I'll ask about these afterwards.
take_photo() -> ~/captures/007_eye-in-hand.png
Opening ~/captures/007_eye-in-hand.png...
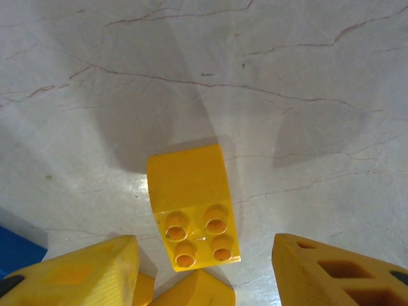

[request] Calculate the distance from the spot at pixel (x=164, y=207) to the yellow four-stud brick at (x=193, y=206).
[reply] 1.1 cm.
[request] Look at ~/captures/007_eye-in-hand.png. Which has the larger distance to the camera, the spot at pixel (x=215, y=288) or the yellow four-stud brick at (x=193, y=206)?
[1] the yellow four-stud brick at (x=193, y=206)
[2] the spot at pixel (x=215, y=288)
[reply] 2
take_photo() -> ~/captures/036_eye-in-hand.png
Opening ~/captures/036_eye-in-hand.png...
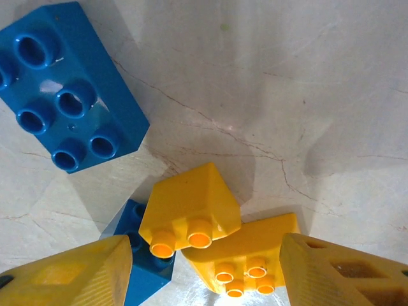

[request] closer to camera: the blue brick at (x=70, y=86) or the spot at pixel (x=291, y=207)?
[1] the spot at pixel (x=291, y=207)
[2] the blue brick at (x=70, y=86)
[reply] 2
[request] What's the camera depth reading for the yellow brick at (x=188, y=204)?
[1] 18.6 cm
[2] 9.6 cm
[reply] 2
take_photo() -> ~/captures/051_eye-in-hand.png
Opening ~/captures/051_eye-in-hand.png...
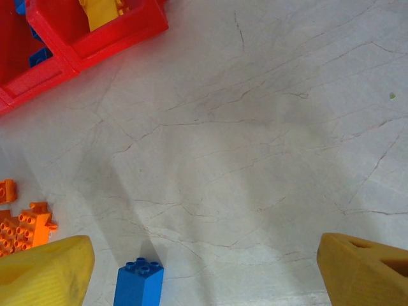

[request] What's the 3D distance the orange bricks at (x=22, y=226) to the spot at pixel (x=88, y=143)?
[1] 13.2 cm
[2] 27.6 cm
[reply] 1
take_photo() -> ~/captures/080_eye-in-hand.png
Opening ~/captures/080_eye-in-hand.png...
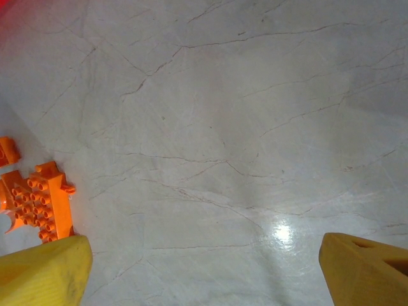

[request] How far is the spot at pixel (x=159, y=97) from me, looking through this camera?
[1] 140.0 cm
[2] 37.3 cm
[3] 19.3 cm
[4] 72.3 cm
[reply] 3
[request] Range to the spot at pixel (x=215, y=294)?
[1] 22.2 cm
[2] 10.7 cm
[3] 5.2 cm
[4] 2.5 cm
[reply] 1
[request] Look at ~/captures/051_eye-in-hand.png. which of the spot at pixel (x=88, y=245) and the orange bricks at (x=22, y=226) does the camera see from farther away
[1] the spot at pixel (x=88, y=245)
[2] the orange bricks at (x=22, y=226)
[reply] 2
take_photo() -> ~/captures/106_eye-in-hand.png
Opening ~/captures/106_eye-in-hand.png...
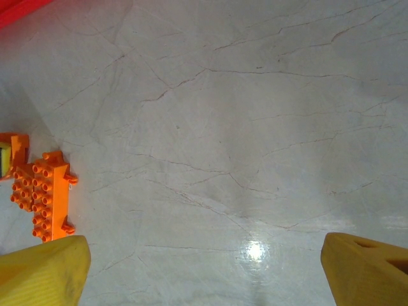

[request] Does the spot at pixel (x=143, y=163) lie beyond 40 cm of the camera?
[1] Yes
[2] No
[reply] 2
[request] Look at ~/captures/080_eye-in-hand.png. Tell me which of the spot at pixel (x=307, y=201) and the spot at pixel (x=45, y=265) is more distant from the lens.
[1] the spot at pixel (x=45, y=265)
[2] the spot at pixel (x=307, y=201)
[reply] 2
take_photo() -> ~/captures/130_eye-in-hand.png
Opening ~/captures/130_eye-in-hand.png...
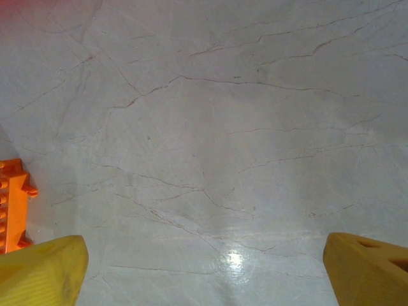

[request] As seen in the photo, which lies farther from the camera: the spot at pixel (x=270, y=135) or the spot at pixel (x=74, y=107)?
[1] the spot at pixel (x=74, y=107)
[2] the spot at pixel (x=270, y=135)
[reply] 1
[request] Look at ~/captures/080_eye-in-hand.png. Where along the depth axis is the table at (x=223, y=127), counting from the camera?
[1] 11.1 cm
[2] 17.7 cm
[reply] 2
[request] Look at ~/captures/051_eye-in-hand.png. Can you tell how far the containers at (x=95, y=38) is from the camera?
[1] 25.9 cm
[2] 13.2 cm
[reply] 1
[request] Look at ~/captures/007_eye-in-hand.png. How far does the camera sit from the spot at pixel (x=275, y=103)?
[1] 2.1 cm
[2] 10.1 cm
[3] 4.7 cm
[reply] 2
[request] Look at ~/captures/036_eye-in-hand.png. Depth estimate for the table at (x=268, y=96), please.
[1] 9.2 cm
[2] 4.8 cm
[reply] 1
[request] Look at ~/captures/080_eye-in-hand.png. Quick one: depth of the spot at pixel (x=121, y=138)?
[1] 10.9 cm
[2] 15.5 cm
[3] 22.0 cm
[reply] 3
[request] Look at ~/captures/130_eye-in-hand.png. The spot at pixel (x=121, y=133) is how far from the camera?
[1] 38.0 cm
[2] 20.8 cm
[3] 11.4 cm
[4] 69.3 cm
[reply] 2
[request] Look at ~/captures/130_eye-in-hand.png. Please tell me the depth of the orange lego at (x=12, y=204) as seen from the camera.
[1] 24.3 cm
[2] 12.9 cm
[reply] 1
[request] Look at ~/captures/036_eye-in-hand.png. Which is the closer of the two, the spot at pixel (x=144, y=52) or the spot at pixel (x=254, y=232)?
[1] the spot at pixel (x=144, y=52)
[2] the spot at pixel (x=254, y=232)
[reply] 1
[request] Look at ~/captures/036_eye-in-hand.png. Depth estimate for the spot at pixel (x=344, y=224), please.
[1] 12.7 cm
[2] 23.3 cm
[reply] 1
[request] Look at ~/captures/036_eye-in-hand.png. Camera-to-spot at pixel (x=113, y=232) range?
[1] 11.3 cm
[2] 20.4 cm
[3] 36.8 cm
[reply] 1
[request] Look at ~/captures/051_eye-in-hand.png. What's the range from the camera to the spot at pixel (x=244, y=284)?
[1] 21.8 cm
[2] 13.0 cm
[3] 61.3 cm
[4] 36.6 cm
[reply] 1
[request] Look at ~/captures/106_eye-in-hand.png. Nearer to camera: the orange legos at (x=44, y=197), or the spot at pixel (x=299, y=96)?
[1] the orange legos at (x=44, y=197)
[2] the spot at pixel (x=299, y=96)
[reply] 2
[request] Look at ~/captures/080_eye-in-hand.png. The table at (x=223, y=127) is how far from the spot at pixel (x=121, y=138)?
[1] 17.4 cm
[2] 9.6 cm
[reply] 2
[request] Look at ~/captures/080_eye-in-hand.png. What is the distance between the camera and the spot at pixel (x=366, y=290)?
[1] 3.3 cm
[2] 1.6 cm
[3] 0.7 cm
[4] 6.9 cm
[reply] 4
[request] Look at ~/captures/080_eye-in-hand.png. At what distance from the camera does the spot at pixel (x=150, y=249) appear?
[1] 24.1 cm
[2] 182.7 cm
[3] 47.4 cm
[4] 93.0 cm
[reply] 1
